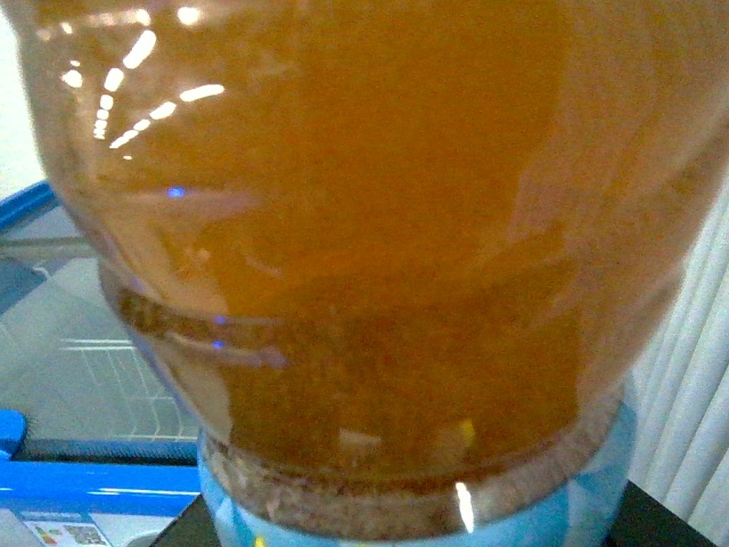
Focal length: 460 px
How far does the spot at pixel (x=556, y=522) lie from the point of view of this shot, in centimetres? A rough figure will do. roughly 7 centimetres
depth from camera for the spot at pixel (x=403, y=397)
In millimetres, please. roughly 110 millimetres
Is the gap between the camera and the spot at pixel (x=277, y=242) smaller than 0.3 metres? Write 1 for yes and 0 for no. 1
